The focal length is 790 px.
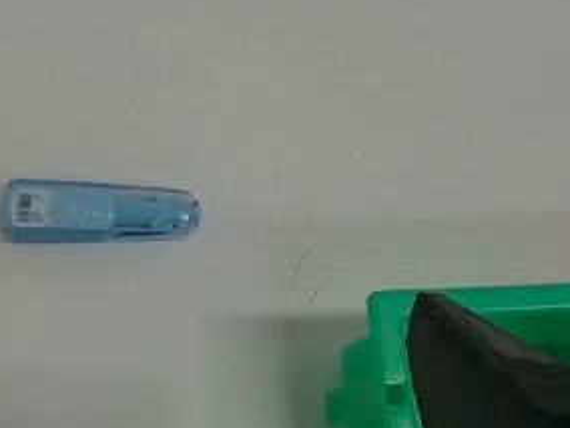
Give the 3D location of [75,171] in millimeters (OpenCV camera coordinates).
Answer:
(-94, -19, 344)

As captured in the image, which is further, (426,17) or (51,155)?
(426,17)

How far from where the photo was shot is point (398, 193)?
1.208 feet

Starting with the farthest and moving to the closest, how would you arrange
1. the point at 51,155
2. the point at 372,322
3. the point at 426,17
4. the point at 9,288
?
the point at 426,17 → the point at 51,155 → the point at 9,288 → the point at 372,322

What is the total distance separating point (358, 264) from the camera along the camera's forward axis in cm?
35.4

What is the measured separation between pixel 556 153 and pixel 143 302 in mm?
210

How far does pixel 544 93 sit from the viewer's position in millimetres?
400

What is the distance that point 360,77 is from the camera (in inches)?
15.14

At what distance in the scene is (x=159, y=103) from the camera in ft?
1.187

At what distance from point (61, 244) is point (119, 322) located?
43 mm

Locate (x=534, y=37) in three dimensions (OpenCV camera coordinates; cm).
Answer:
(12.6, -8.9, 41.0)

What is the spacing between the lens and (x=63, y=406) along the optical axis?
1.020ft

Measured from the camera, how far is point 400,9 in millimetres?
401

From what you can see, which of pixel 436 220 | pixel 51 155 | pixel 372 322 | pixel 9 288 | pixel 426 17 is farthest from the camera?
pixel 426 17

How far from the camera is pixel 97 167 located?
0.346 metres

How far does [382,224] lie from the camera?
0.362 m

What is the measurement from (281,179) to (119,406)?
0.124 meters

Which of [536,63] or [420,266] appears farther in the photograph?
[536,63]

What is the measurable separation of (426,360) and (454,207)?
238 mm

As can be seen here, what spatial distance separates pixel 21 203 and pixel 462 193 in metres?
0.200

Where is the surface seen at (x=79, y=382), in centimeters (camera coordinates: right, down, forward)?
(-8.5, 6.9, 31.5)

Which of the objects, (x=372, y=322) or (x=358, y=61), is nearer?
(x=372, y=322)

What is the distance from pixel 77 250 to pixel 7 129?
6.6 cm
